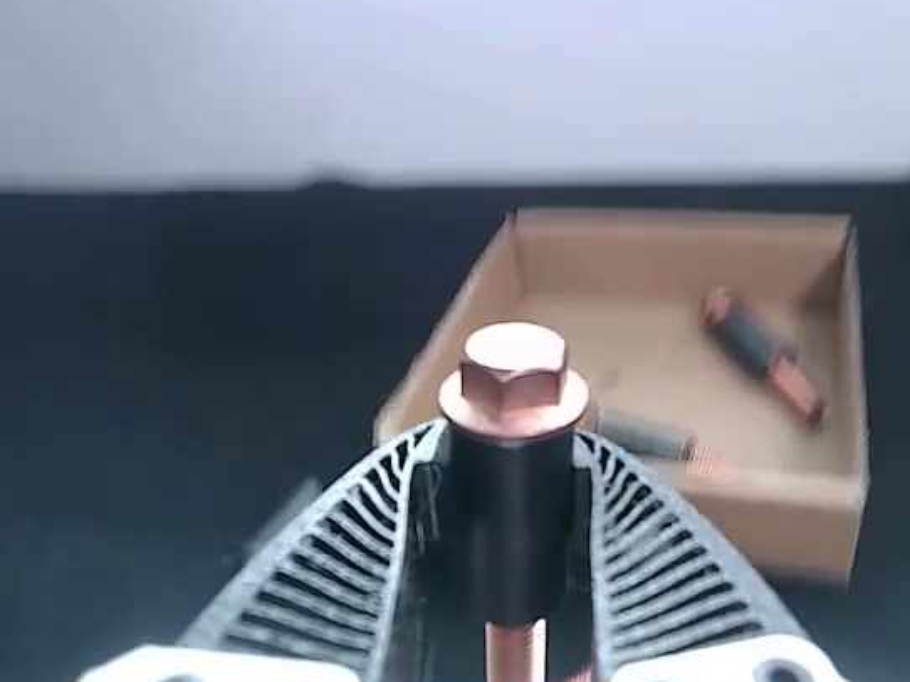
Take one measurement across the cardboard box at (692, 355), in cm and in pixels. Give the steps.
Physical size ~ 18.3 cm
Edge pixels: (464, 283), (866, 411)
Size in the image = sqrt((866 - 464)**2 + (411 - 283)**2) = 422 px
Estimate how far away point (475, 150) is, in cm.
54.2
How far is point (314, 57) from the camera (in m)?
0.54
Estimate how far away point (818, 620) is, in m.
0.25
